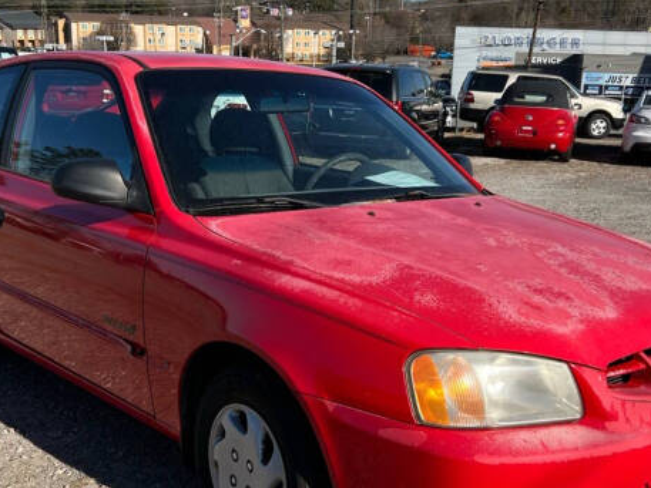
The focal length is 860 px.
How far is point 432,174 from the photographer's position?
3766mm

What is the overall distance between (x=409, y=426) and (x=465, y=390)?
0.17 meters

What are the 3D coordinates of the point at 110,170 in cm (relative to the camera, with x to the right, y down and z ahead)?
(-74, -25, 300)

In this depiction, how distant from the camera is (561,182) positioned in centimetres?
1371

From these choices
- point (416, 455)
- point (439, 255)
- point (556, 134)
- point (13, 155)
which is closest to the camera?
point (416, 455)

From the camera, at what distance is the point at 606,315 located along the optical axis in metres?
2.44

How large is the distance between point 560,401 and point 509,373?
16cm

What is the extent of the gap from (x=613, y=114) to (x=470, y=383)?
73.9ft

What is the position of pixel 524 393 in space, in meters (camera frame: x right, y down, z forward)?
(0.52, 0.39, 2.21)

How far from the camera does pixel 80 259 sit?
324 cm

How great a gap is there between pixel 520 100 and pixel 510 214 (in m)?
14.5

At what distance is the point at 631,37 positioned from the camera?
55.8 metres

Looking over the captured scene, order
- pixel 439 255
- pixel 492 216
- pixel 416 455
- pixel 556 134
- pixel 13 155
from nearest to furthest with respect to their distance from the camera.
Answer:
pixel 416 455 < pixel 439 255 < pixel 492 216 < pixel 13 155 < pixel 556 134

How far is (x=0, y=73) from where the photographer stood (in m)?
4.28

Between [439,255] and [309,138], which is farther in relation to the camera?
[309,138]

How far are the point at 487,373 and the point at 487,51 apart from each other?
57637mm

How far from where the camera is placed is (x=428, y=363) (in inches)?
86.3

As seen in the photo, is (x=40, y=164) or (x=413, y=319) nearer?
(x=413, y=319)

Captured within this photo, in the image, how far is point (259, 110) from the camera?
3.48 m

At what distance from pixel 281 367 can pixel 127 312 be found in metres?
0.86

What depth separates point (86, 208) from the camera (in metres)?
3.28

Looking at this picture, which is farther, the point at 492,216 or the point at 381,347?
the point at 492,216

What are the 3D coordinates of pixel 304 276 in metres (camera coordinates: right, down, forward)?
(-0.06, 0.09, 2.49)
